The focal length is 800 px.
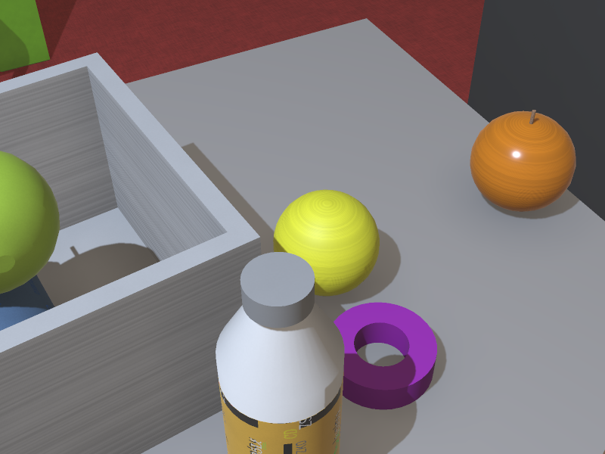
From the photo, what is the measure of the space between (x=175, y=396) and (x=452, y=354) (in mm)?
168

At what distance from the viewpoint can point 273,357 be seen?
32.6 centimetres

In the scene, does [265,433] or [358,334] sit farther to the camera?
[358,334]

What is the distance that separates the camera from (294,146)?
2.061 ft

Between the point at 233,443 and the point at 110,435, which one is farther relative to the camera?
the point at 110,435

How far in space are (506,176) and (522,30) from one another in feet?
1.10

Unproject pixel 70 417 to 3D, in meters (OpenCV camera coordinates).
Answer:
(-0.111, 0.091, 0.381)

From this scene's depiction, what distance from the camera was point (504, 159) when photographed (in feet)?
1.74

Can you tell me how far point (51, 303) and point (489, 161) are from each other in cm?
29.5

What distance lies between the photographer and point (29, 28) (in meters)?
2.10

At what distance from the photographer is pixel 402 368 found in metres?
0.45

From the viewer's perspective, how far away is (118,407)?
0.40 m

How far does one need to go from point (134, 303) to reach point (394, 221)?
25.2 cm

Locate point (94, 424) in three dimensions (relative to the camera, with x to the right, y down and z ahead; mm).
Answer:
(-103, 98, 395)

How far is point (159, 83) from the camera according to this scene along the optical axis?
2.275ft

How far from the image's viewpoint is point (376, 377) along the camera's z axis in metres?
0.44

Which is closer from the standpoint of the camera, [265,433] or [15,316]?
[265,433]
